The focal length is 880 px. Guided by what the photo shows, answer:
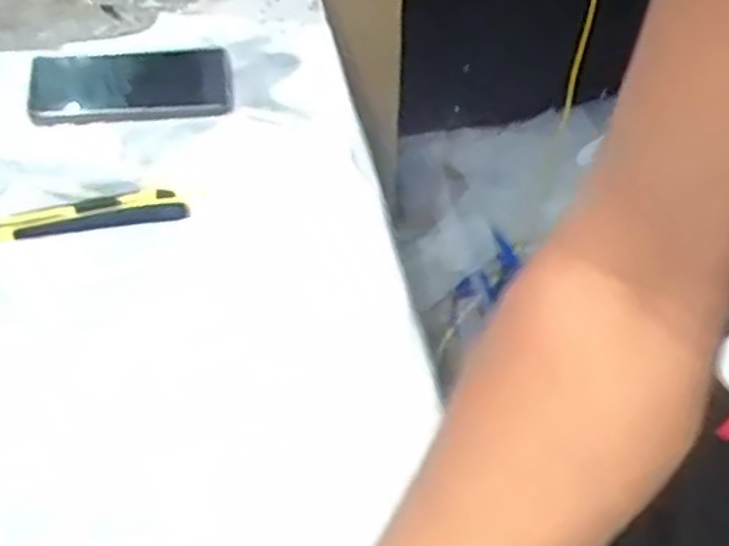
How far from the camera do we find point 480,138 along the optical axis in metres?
1.779

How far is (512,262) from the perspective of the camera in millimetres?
1622

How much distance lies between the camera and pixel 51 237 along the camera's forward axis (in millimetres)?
653

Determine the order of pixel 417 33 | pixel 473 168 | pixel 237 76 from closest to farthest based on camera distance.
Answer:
pixel 237 76
pixel 417 33
pixel 473 168

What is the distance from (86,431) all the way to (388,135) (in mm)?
977

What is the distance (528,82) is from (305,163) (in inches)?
46.85

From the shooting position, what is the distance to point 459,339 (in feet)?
5.032

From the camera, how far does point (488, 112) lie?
178.5 cm

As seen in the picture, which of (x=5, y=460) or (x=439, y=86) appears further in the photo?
(x=439, y=86)

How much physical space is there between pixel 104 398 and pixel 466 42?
45.31 inches

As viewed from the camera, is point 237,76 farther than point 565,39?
No

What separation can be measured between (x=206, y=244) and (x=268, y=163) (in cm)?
8.2

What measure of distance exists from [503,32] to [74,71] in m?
1.128

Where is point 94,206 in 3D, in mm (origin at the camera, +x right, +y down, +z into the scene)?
(-208, -51, 675)

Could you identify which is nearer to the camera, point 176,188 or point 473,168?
point 176,188

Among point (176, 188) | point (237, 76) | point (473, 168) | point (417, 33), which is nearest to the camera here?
point (176, 188)

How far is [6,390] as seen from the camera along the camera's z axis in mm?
692

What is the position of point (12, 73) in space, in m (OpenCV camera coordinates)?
(-0.313, -0.177, 0.781)

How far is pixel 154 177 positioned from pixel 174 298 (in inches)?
3.79

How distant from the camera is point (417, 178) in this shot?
1690 mm

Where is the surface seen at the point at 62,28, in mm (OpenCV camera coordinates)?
(-268, -217, 779)

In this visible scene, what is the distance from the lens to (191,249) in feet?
2.217

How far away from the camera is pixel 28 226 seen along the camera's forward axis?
66.5 centimetres
